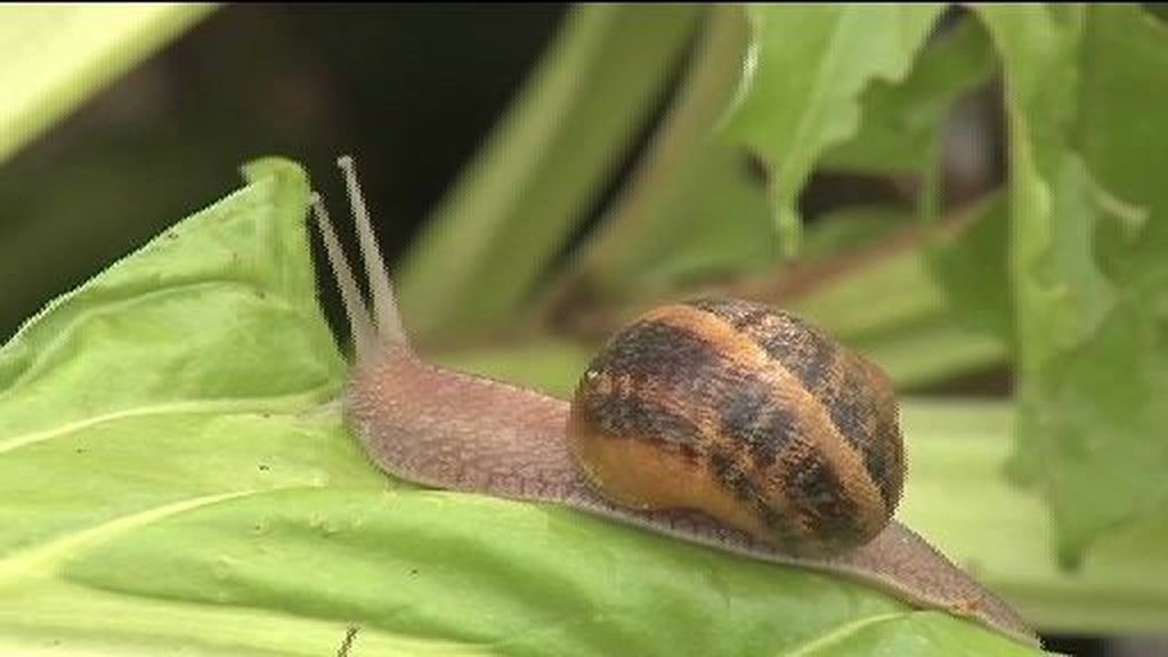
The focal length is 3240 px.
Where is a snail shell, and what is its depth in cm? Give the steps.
Location: (743, 426)
Opposite edges: (582, 381), (902, 470)
Size in the image = √((902 − 582)² + (470 − 381)²) = 332 px
Actual size ≈ 3.0 cm
Distance from the camera = focal length × actual size / size in the image = 3240 × 3.0 / 332 = 29.3 cm
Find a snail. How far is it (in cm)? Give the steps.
Location: (668, 437)
Opposite edges: (358, 349), (1030, 630)
Size in the image = √((1030 − 358)² + (630 − 349)²) = 728 px
Actual size ≈ 6.6 cm
Distance from the camera = focal length × actual size / size in the image = 3240 × 6.6 / 728 = 29.4 cm
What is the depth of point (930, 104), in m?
0.398
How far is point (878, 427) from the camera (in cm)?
29.4
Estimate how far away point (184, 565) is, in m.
0.275
